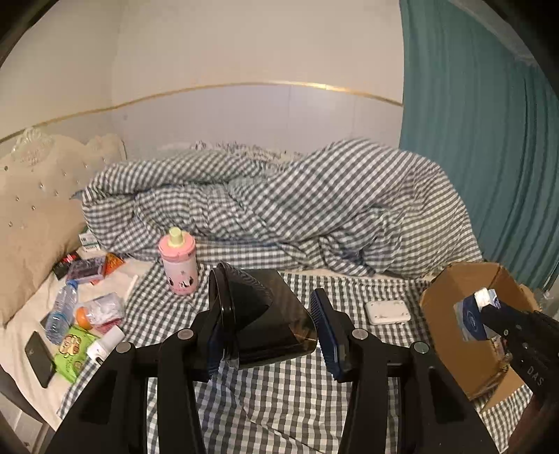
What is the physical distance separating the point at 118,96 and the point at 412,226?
196.6cm

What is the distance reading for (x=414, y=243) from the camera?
0.458 m

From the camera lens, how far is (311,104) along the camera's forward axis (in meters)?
1.073

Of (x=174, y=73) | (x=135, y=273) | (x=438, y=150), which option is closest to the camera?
(x=135, y=273)

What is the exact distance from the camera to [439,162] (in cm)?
115.7

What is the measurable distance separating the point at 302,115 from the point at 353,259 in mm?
959

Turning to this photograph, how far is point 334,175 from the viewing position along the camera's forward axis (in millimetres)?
449

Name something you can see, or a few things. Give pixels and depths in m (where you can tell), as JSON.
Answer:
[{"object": "shiny black box", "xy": [275, 314], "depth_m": 0.102}, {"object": "bunched checked duvet", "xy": [279, 209], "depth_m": 0.493}, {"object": "water bottle", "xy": [60, 310]}, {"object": "green snack pack", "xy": [71, 353]}, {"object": "phone", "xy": [40, 359]}, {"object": "pink bottle", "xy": [178, 265], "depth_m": 0.433}]

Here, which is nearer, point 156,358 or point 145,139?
point 156,358

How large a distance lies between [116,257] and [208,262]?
337 mm

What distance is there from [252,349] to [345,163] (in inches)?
17.72

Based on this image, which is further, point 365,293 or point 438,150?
point 438,150

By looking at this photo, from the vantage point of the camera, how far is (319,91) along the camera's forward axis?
3.359ft

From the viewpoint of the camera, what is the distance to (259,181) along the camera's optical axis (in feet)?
1.623

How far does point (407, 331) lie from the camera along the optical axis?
38.2 cm

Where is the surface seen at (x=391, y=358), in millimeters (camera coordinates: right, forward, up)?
(45, 63, -45)

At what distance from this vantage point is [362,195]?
0.456 meters

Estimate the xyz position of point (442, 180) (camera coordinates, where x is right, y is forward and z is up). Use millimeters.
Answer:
(546, 508, 188)
